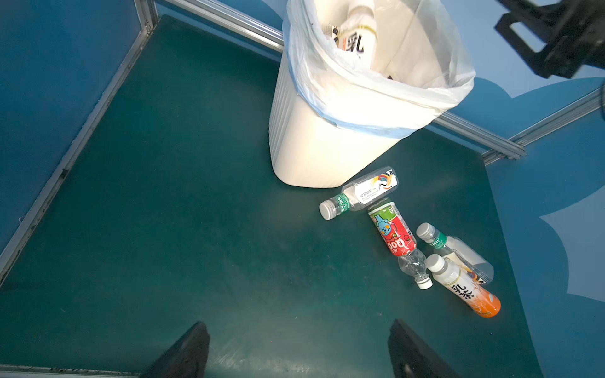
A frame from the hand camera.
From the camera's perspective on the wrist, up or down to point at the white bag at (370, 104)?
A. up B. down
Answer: A.
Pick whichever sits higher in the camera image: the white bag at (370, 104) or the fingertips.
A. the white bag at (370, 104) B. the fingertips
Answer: A.
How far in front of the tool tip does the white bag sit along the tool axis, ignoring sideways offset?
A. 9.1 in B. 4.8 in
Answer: A.
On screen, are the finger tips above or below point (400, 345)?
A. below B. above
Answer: B.
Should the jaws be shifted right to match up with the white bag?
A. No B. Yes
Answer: B.
